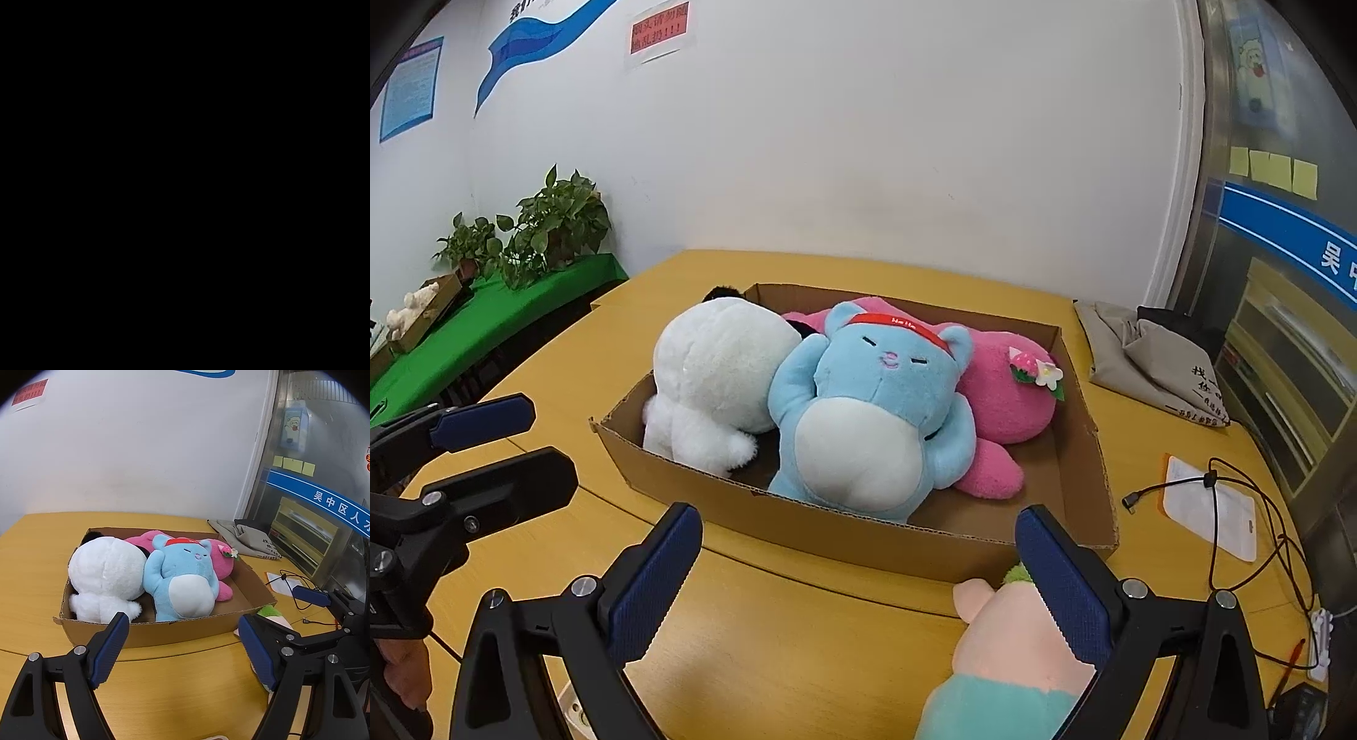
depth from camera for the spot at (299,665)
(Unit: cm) 5.8
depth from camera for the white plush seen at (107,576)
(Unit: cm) 27.0
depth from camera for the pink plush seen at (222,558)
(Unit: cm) 46.9
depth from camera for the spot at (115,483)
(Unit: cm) 75.2
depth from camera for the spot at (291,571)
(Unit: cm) 70.3
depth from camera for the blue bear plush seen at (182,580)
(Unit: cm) 30.6
